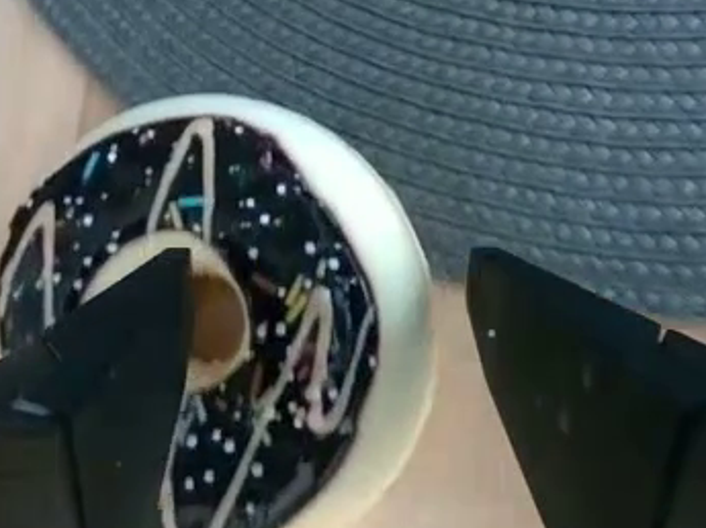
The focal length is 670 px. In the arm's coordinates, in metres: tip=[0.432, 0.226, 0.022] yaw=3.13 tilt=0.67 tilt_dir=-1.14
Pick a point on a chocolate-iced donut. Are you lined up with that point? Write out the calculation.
Chocolate-iced donut: pixel (265, 297)
Going straight down, the gripper lands at: (346, 286)
Gap right in the image ≈ -0.011 m
Gap up in the image ≈ -0.002 m
Image right, in the arm's axes = (cos(yaw), sin(yaw)) = (cos(3.13), sin(3.13)) = (-1.000, 0.012)
Image up, in the arm's axes = (-sin(yaw), cos(yaw)) = (-0.012, -1.000)
Move = gap right · image right + gap up · image up = -0.011 · (-1.000, 0.012) + (-0.002) · (-0.012, -1.000) = (0.011, 0.002) m
Goal = tip + move = (0.432, 0.226) + (0.011, 0.002) = (0.443, 0.228) m
Length of the move = √(0.011² + 0.002²) = 0.011 m
Lined up (within 0.02 m)? 0.011 < 0.02, so yes
